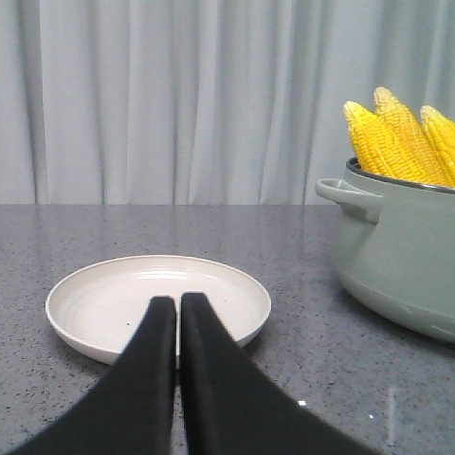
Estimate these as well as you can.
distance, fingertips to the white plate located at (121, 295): 34.9cm.
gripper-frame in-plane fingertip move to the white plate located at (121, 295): 5.0cm left and 17.9cm down.
